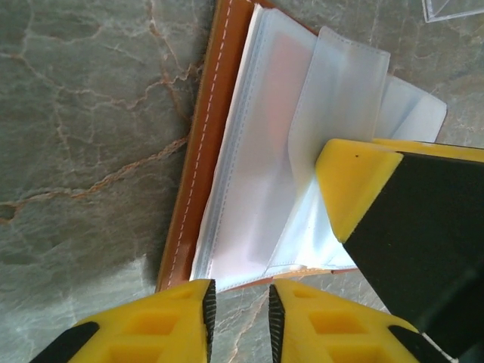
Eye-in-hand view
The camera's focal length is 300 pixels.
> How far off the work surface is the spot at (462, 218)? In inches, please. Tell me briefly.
Its height is 2.3 inches.
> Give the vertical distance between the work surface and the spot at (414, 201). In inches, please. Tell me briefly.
Its height is 1.8 inches.
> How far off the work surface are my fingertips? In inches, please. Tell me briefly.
I'd estimate 1.0 inches.
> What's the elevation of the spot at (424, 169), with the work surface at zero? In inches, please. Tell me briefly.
It's 1.8 inches up.
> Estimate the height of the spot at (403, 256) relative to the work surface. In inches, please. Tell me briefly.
It's 1.9 inches up.
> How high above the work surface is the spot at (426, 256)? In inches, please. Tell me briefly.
It's 2.1 inches up.
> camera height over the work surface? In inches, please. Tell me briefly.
The camera is at 3.4 inches.
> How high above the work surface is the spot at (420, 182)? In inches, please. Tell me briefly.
Its height is 1.8 inches.
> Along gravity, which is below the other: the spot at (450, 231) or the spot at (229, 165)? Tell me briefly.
The spot at (229, 165) is lower.
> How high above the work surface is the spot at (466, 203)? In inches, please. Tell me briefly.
It's 2.3 inches up.
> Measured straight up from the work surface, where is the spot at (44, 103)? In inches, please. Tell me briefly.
Its height is 0.0 inches.
